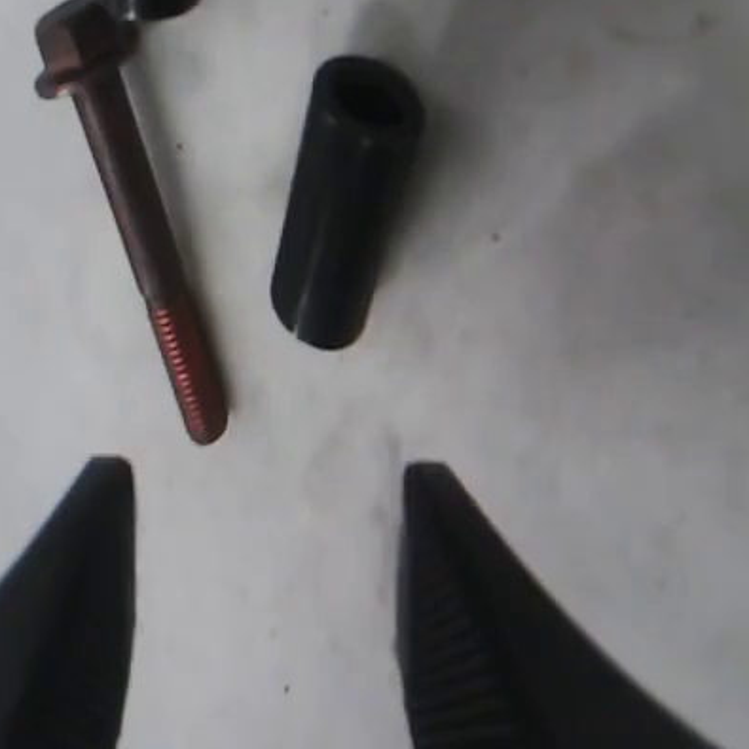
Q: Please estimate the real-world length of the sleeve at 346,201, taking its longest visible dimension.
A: Around 43 millimeters
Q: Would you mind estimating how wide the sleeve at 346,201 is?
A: Around 14 millimeters
